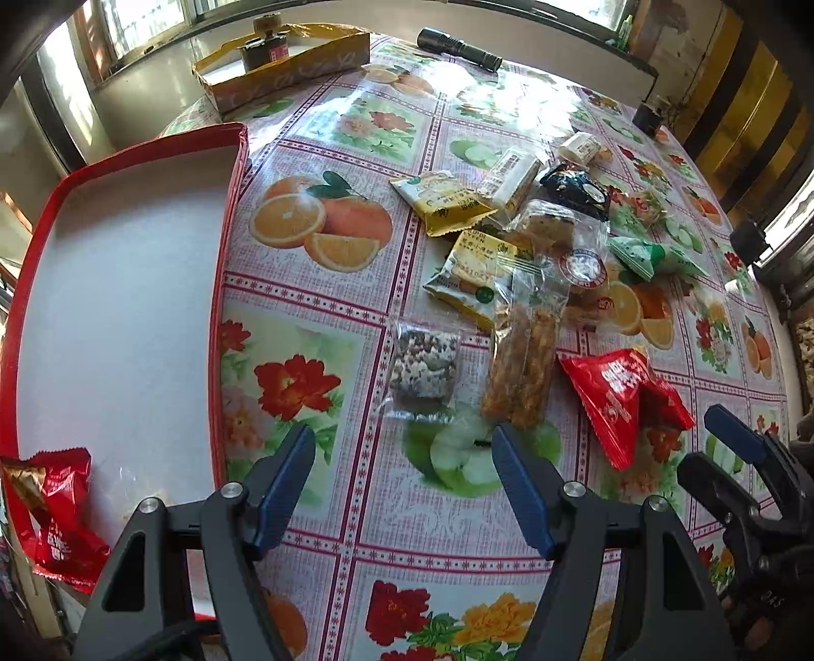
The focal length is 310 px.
> Let me know the depth of the long fried-stick packet.
14.0 centimetres
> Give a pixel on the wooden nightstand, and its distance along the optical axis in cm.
Not in this picture
> Estimate the distance between the camera and the yellow packets at (447, 209).
17.4 centimetres
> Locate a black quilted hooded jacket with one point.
Black quilted hooded jacket not found
